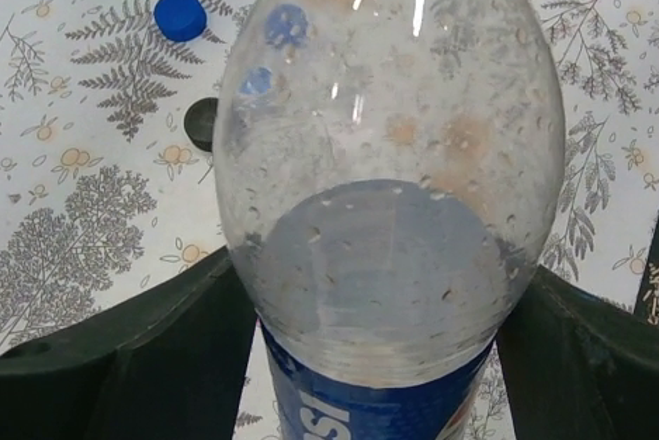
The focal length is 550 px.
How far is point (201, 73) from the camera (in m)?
0.337
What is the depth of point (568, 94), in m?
0.330
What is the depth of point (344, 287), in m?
0.085
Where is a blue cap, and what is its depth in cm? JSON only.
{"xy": [180, 16], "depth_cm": 33.7}
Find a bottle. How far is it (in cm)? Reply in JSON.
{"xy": [388, 149], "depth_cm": 7.5}
